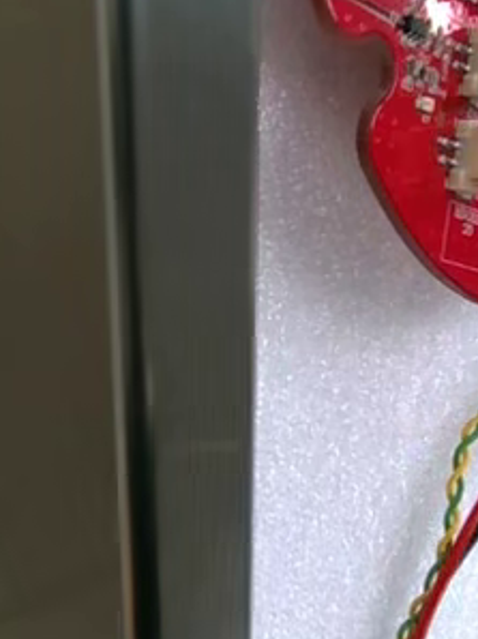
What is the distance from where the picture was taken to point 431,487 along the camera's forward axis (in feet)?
0.60

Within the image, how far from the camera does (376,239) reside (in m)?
0.15

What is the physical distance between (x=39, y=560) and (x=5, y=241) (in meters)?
0.05

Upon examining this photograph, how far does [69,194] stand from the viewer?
0.344ft

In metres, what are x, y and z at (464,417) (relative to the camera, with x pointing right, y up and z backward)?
(0.048, -0.021, -0.183)

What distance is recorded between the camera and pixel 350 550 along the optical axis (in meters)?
0.17

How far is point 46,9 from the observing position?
0.10 metres

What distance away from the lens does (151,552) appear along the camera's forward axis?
0.07m

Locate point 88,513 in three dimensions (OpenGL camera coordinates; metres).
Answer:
(-0.022, -0.028, -0.120)

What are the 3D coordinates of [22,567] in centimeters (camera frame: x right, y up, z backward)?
(-3.0, -3.4, -11.5)

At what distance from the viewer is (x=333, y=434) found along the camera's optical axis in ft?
0.51

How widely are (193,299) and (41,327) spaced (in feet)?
0.14

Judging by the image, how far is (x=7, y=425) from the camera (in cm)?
10.8

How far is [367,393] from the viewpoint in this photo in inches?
6.31

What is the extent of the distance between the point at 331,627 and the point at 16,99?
0.407ft

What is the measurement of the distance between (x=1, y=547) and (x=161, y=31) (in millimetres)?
75
